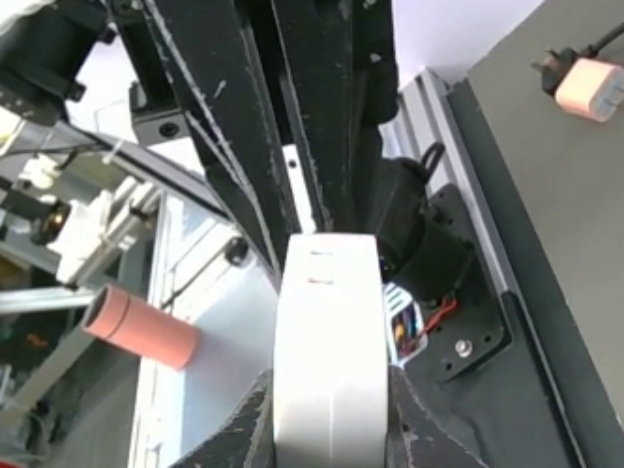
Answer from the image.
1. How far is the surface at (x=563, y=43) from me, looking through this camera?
0.669 m.
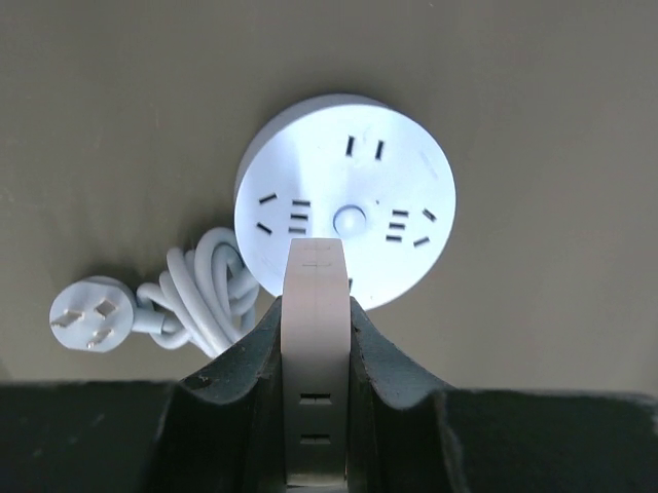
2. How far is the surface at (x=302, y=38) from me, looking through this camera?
0.168 m.
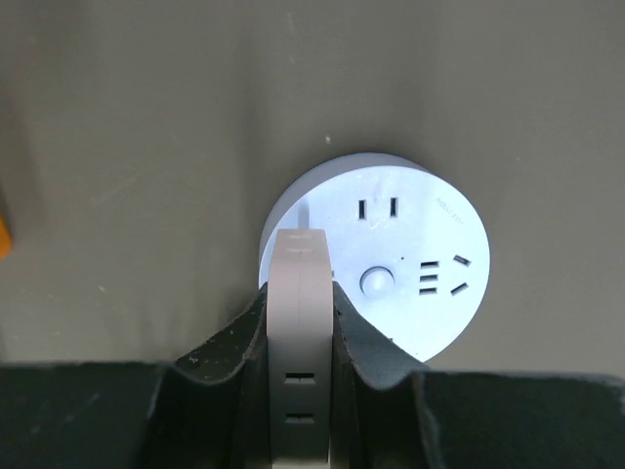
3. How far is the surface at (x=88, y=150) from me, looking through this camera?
0.150 m.
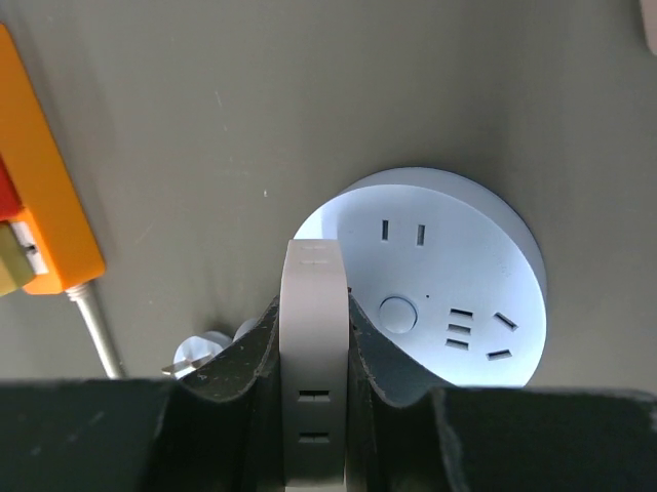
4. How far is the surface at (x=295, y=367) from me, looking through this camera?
0.084 m.
